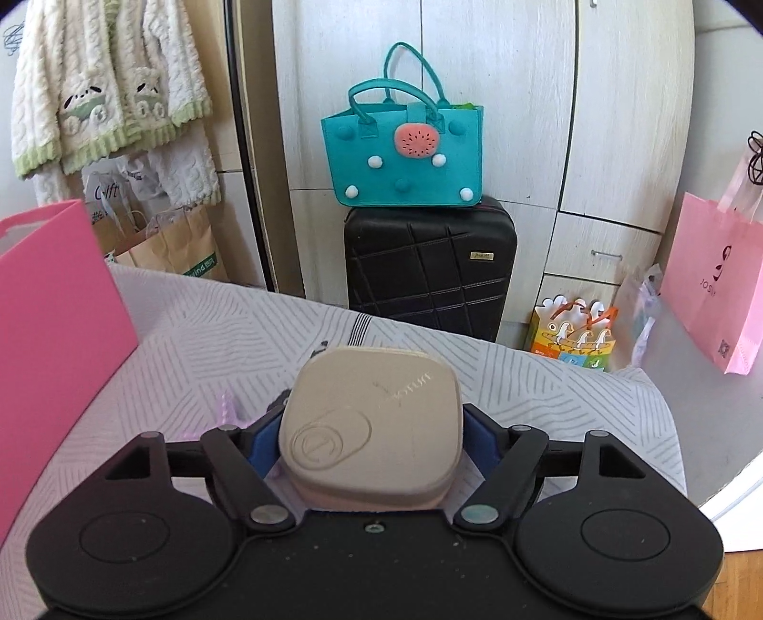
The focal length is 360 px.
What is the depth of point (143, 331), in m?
0.220
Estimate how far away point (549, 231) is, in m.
0.811
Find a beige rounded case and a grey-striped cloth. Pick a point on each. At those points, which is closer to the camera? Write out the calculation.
Beige rounded case: pixel (381, 406), depth ~ 12.8 cm
Grey-striped cloth: pixel (548, 396), depth ~ 17.5 cm
Compare the depths: 12.8 < 17.5
Closer to the camera: beige rounded case
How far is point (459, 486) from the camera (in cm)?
13.0
